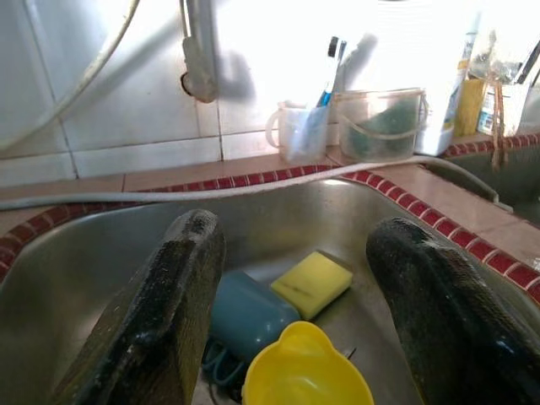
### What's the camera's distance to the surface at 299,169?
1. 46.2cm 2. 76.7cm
1. 46.2cm

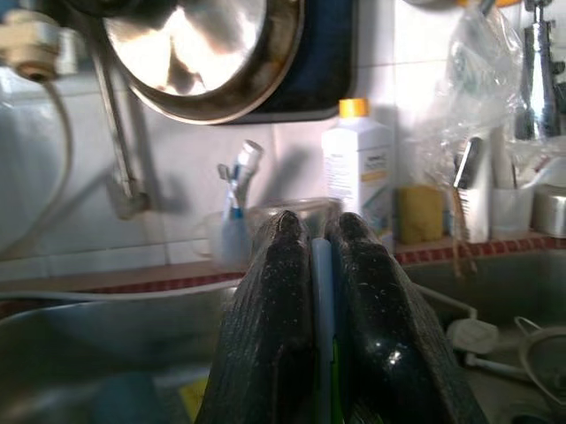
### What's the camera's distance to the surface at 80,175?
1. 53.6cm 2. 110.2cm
1. 53.6cm

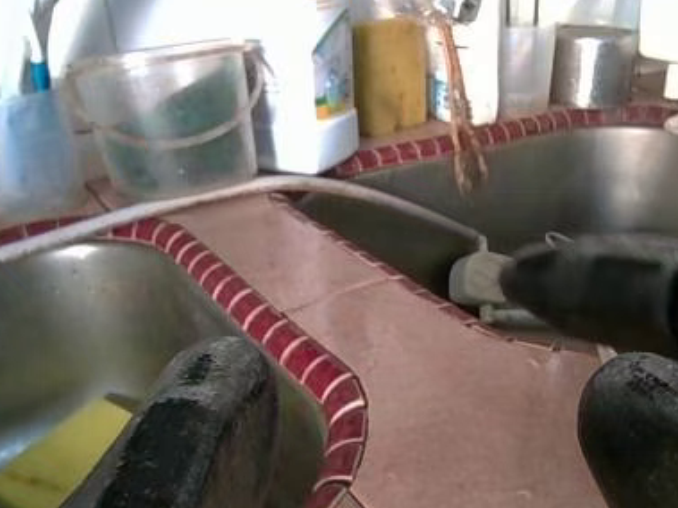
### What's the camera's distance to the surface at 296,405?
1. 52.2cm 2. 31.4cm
2. 31.4cm

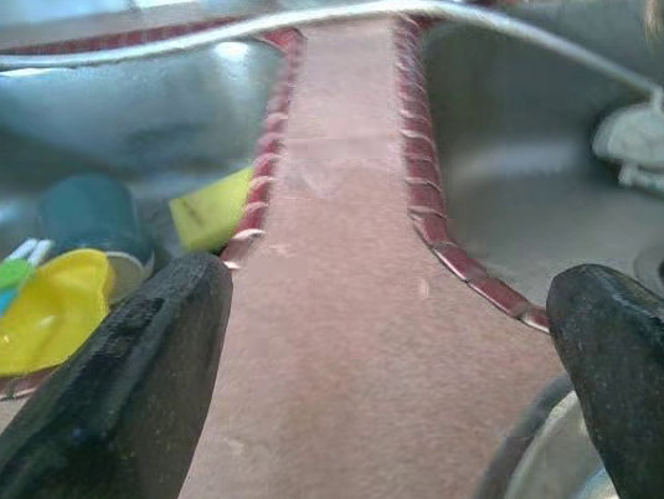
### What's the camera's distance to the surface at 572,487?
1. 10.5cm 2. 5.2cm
1. 10.5cm

